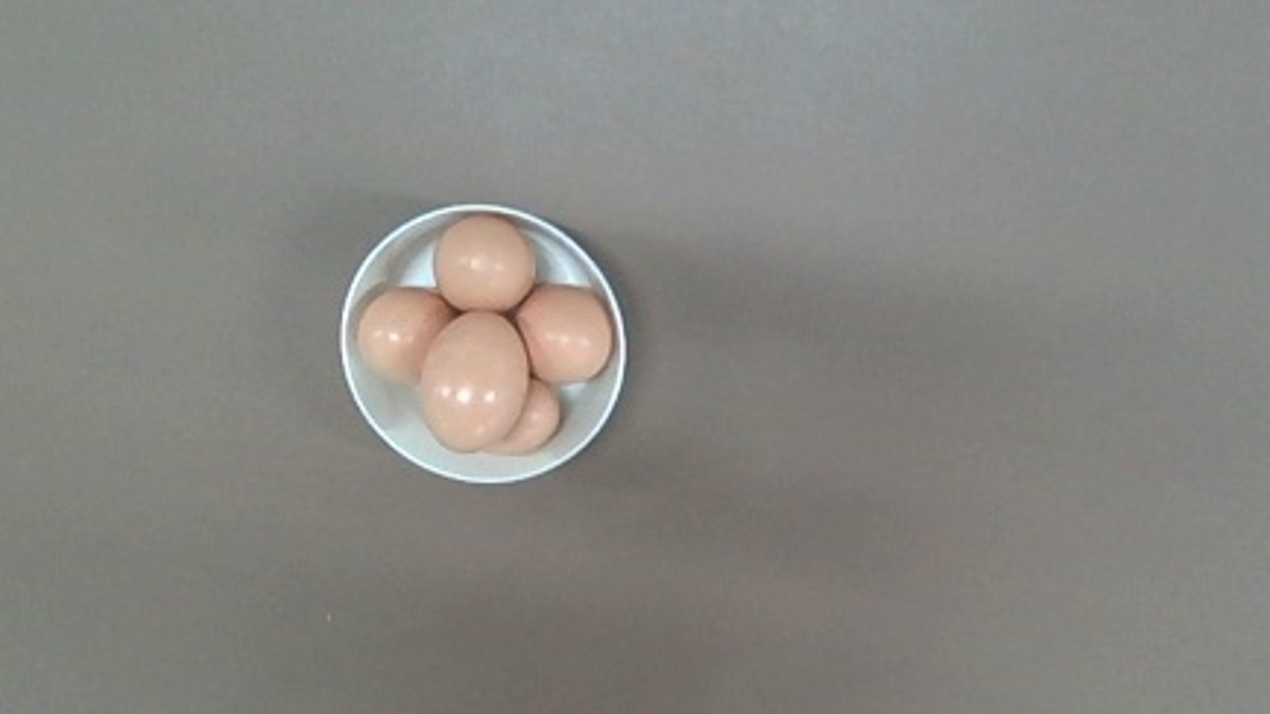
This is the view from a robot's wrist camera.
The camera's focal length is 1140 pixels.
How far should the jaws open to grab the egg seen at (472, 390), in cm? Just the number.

4.2

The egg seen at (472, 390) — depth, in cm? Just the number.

44.6

